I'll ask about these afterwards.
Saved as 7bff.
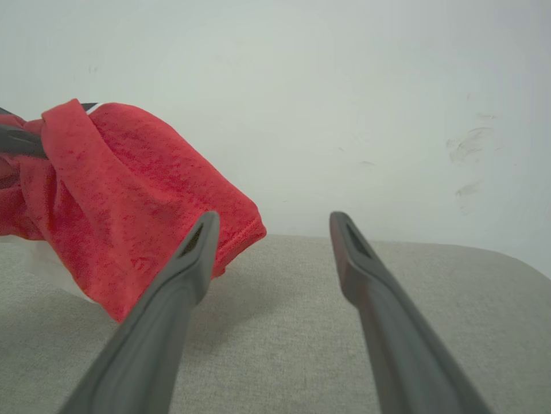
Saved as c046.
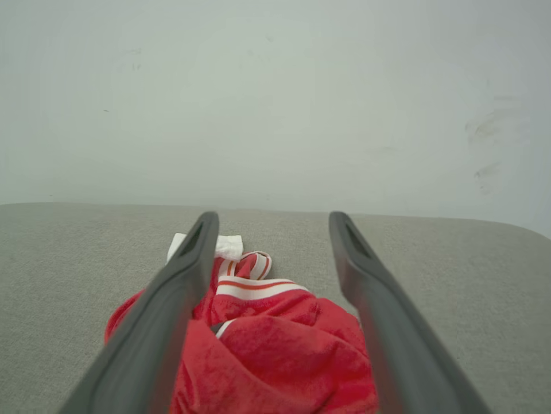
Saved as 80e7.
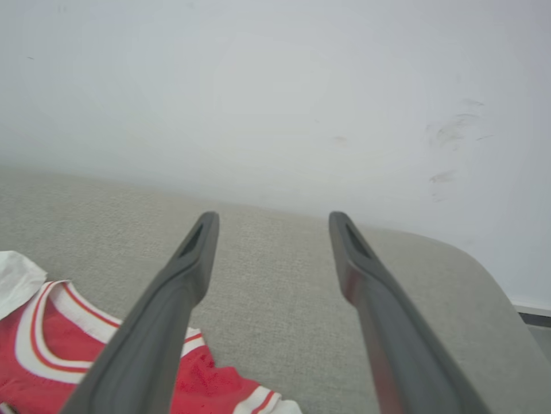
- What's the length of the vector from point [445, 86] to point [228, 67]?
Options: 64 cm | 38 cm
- 38 cm
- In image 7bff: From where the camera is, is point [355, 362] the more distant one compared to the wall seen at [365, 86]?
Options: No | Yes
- No
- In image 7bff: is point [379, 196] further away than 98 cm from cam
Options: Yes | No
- No
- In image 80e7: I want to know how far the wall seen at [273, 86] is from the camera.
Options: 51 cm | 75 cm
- 51 cm
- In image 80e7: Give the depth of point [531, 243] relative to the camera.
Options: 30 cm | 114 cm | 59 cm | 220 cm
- 59 cm
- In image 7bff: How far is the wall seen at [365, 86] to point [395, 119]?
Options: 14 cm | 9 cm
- 9 cm
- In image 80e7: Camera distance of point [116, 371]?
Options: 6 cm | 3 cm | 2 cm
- 6 cm
